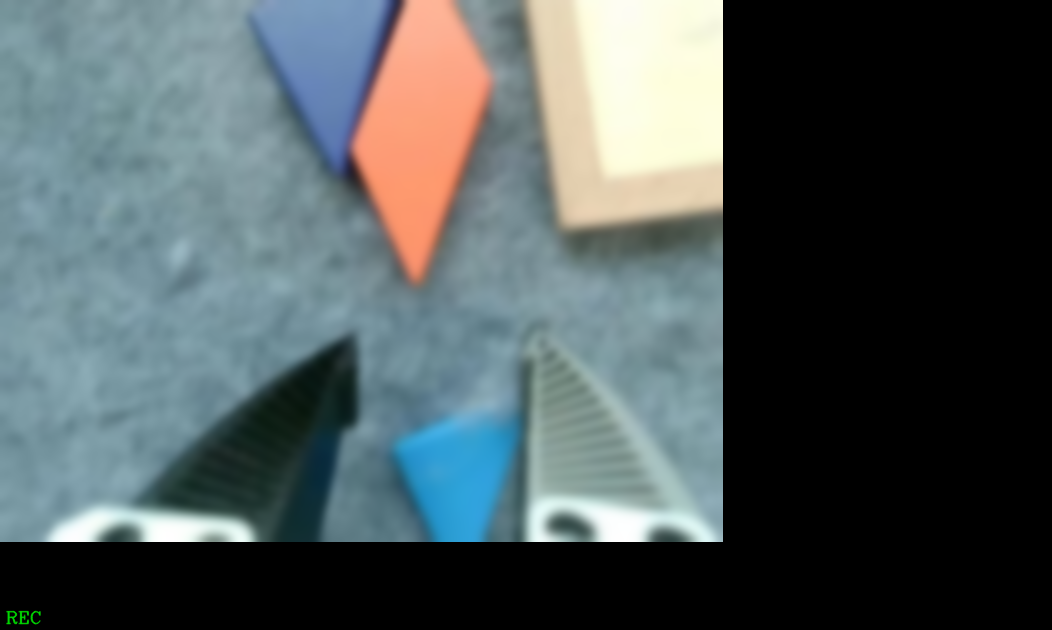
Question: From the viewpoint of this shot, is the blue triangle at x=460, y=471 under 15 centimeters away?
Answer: yes

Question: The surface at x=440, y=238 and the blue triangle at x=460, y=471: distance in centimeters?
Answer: 5.1 centimeters

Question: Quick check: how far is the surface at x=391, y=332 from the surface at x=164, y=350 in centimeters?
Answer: 5.6 centimeters

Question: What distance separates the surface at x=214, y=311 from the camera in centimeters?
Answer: 14.0 centimeters

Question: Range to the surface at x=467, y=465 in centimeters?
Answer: 12.0 centimeters

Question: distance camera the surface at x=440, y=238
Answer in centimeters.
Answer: 13.1 centimeters

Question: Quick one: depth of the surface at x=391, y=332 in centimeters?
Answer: 13.1 centimeters

